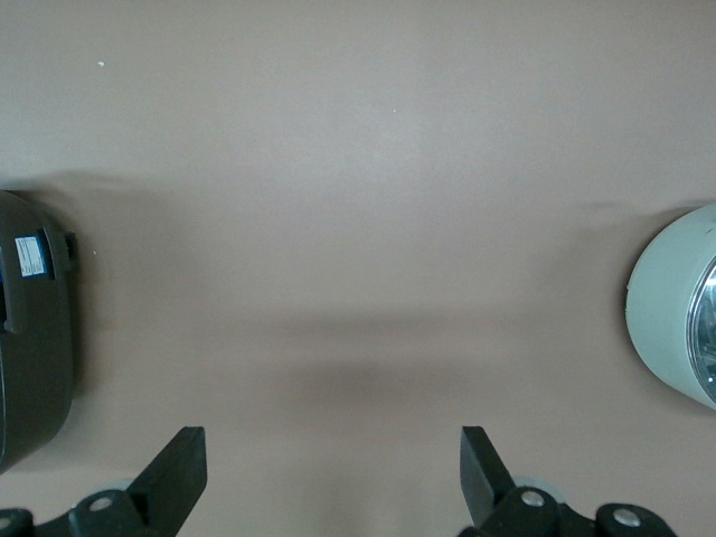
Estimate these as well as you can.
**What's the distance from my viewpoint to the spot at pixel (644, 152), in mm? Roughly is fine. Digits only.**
529

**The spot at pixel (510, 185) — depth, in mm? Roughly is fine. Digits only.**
542

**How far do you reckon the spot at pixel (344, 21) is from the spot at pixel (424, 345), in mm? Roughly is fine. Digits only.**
419

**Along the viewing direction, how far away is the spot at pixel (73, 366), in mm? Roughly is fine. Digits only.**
607

